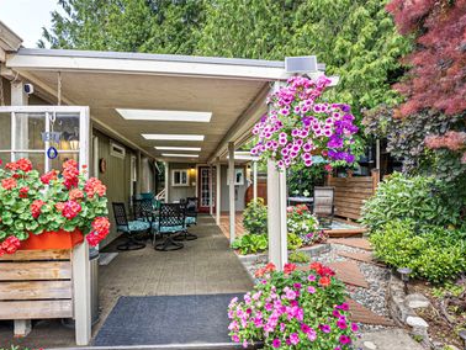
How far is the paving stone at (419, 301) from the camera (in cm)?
287.7
